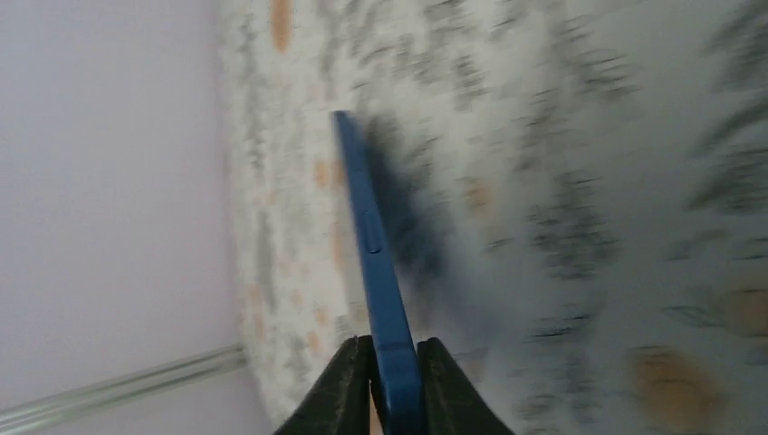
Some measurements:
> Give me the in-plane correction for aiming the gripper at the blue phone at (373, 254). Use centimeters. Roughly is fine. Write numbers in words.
one centimetre left, two centimetres up
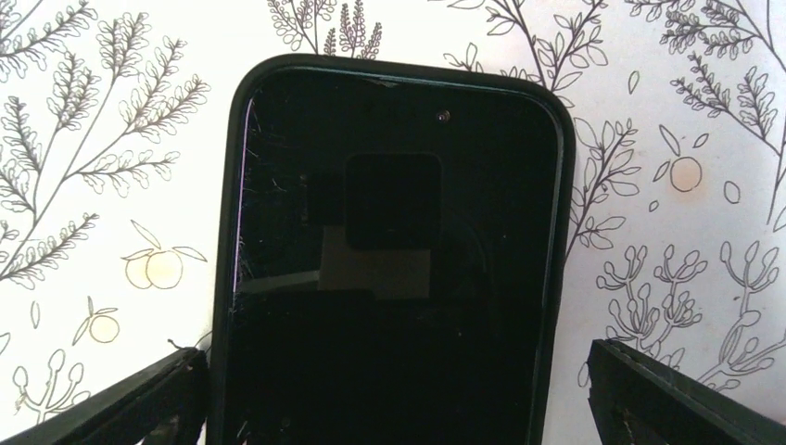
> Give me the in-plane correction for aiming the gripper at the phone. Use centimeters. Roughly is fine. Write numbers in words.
zero centimetres left, three centimetres up
